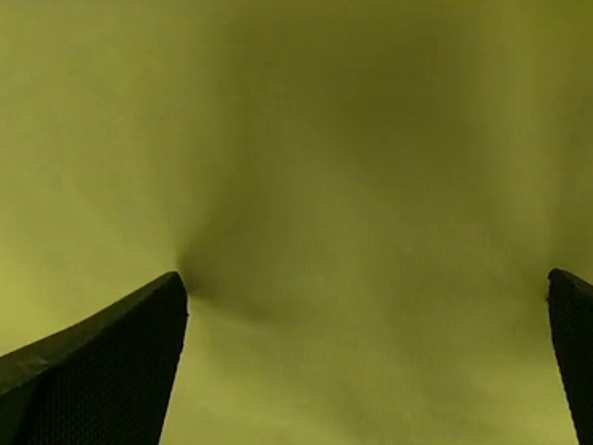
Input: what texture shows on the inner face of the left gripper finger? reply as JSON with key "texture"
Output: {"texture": "fine grid"}
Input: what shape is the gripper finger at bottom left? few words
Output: tapered wedge with a rounded tip
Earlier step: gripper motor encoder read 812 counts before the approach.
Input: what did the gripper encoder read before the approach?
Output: The gripper motor encoder read 812 counts.
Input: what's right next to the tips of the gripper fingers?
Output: A plain yellow-green surface is right next to the fingertips.
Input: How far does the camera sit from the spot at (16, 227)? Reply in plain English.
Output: The camera sees the spot at (16, 227) at a depth of 0.160 meters.
